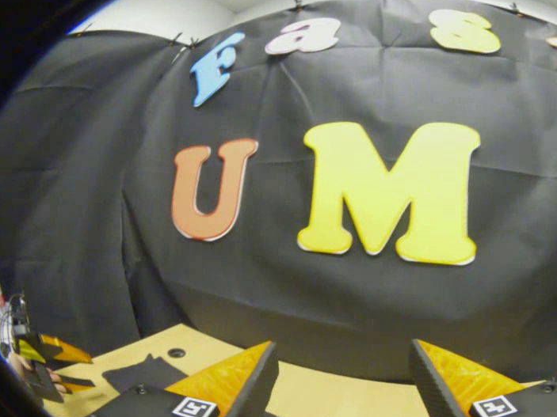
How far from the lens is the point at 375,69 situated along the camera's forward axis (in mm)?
569

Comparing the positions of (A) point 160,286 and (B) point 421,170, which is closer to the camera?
(B) point 421,170

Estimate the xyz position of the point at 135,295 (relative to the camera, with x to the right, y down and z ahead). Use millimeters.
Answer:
(-655, 383, 928)

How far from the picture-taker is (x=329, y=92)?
0.635m

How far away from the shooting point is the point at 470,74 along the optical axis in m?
0.434

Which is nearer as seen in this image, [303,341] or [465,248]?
[465,248]

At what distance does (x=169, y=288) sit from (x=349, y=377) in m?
0.729

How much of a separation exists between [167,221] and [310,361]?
2.396 feet

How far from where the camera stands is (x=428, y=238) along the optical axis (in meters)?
0.466

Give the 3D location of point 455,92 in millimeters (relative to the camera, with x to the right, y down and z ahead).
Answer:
(399, -349, 454)

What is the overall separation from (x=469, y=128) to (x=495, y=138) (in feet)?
0.222

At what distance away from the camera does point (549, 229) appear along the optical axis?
30.9 centimetres

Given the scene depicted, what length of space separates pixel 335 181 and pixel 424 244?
0.870 feet

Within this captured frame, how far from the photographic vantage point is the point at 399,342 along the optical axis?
47.2 cm

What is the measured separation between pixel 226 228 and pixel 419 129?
60.4 cm

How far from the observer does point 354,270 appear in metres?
0.547

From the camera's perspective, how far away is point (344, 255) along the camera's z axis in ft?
1.847

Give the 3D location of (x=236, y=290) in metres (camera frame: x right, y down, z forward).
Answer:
(-0.135, 0.268, 0.721)

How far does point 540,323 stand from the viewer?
11.67 inches

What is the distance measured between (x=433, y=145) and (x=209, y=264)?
738mm

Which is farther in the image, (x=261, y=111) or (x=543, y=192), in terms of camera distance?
(x=261, y=111)
